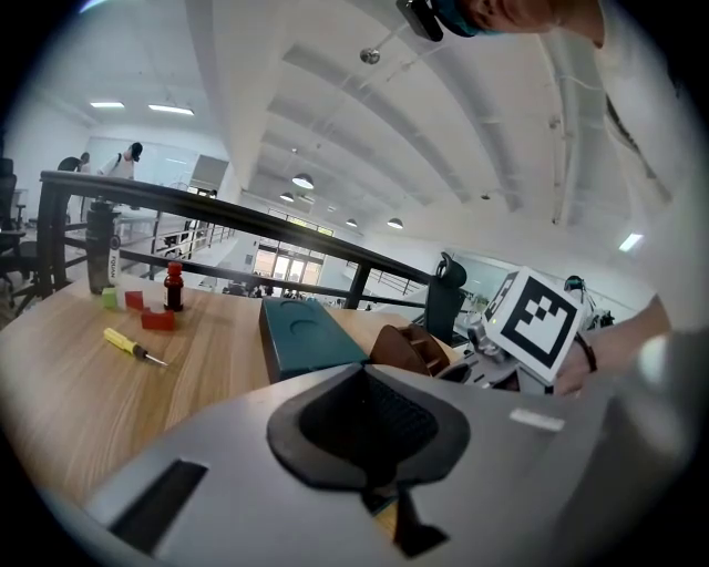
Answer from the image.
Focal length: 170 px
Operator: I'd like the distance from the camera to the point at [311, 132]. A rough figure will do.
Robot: 123 inches.
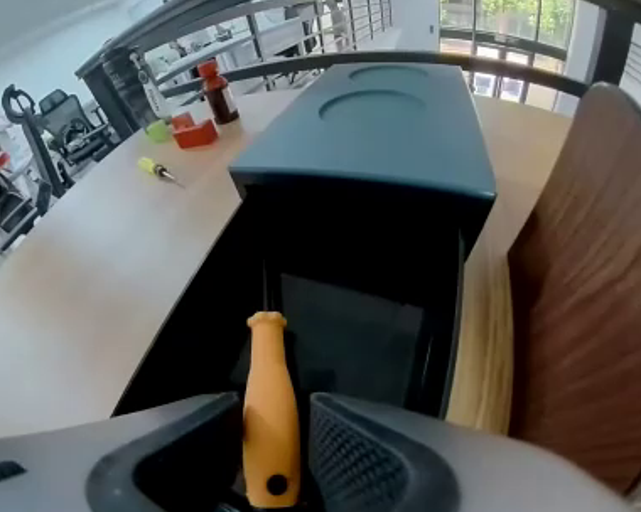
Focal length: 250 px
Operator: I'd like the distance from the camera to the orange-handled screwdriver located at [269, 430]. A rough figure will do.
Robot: 4 inches.
